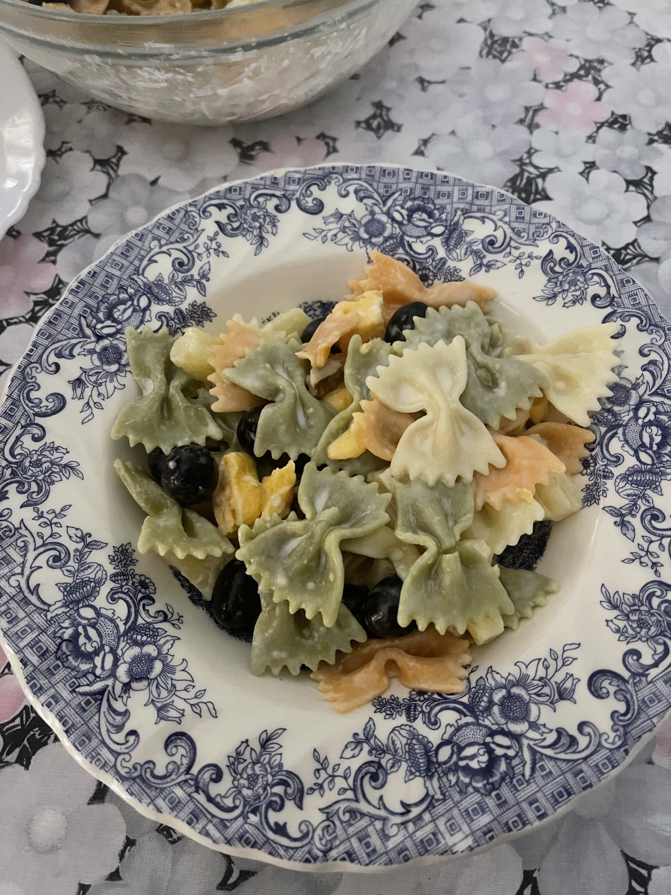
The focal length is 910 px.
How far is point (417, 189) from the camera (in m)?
0.347
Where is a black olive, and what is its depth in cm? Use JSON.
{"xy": [235, 599], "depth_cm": 29.3}
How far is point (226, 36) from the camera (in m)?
0.327
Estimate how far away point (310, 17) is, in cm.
33.0
